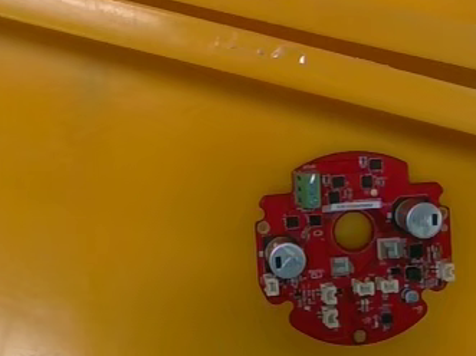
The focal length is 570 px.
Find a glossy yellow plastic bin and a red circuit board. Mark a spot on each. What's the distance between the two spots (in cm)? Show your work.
Glossy yellow plastic bin: pixel (87, 13), depth ≈ 18.9 cm
Red circuit board: pixel (381, 287), depth ≈ 26.2 cm
Difference in the image plane ≈ 16.6 cm
Depth difference = 26.2 - 18.9 = 7.3 cm
Straight-line distance = √(difference in the image plane² + depth difference²) = √(16.6² + 7.3²) = 18.1 cm
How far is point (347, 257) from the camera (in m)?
0.263
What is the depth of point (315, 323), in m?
0.264
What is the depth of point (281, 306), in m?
0.277
